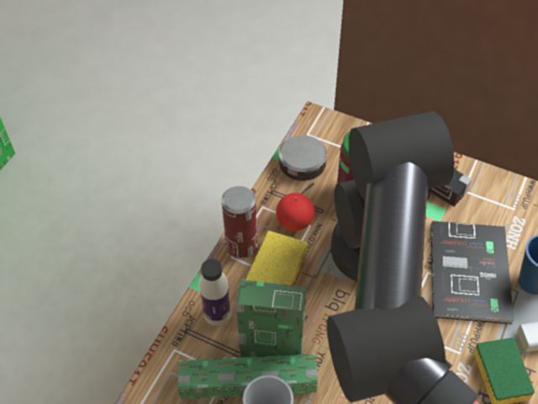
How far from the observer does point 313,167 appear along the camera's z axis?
135.5 cm

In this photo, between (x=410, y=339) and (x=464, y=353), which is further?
(x=464, y=353)

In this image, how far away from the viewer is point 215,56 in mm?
2577

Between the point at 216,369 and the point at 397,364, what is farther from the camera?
the point at 216,369

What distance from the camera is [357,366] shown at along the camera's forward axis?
0.862m

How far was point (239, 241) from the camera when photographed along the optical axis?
4.068 ft

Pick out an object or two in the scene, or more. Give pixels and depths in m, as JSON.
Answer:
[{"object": "bottle", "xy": [214, 293], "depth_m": 1.132}]

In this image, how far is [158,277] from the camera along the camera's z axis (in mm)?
2071

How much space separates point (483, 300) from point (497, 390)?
15.8 centimetres

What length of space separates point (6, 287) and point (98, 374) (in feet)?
1.214

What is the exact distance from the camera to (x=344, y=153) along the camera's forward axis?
124.6 centimetres

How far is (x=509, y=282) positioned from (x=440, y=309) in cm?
12.7

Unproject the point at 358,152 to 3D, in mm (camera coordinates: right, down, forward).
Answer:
(119, -65, 1035)

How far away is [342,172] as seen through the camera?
4.180ft

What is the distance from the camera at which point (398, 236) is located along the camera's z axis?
0.947 metres

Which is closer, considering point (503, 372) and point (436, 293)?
point (503, 372)

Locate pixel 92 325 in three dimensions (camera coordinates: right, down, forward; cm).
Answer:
(-45.0, 31.5, 198.7)

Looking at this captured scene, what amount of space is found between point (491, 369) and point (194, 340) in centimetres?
44.4
